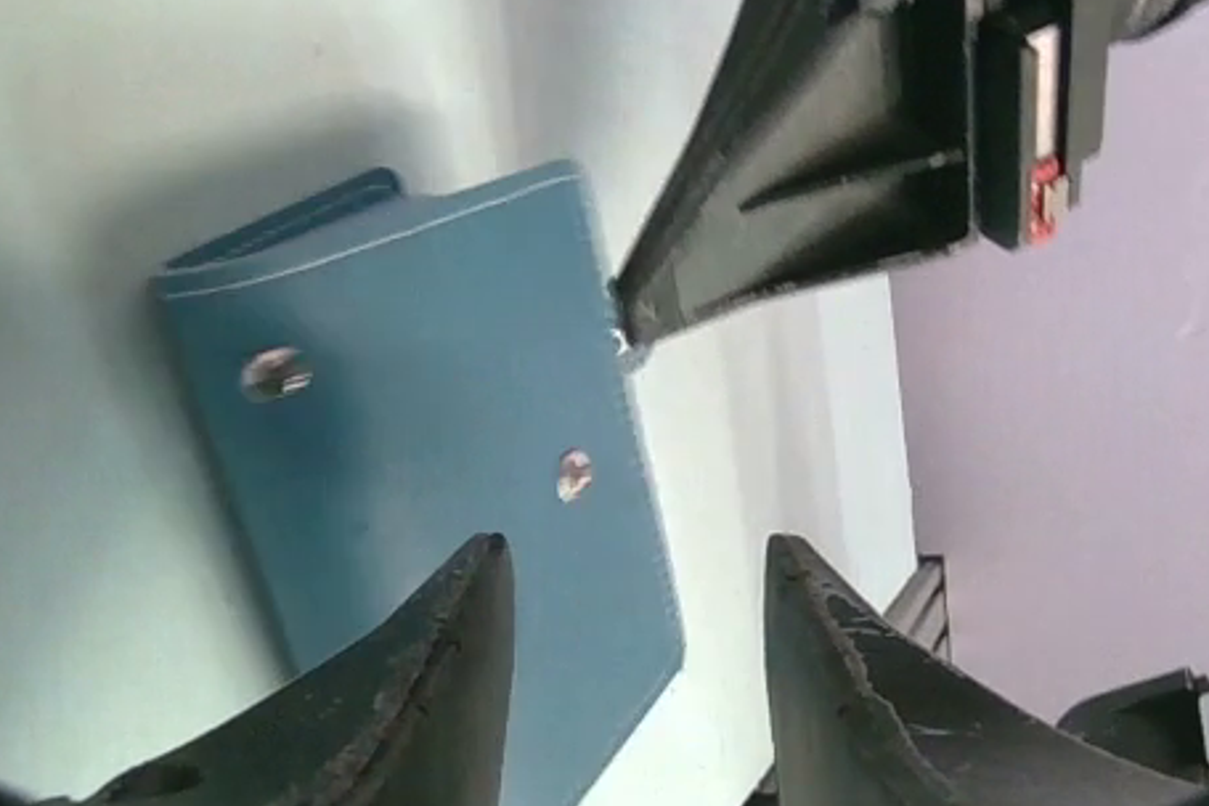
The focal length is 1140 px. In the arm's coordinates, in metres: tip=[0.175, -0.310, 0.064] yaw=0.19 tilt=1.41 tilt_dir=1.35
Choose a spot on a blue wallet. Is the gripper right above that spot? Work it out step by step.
Blue wallet: at (391, 319)
Spot straight below the gripper: (338, 582)
Offset right in the image: about -0.004 m
Offset up in the image: about 0.037 m
Image right, in the arm's axes = (cos(yaw), sin(yaw)) = (cos(0.19), sin(0.19)) = (0.982, 0.189)
Image up, in the arm's axes = (-sin(yaw), cos(yaw)) = (-0.189, 0.982)
Move = offset right * image right + offset up * image up = -0.004 * (0.982, 0.189) + 0.037 * (-0.189, 0.982) = (-0.011, 0.036) m
New position = tip + move = (0.175, -0.310) + (-0.011, 0.036) = (0.164, -0.274) m
Length of the move = sqrt((-0.011)^2 + 0.036^2) = 0.038 m
Lined up (within 0.02 m)? 0.038 >= 0.02, so no
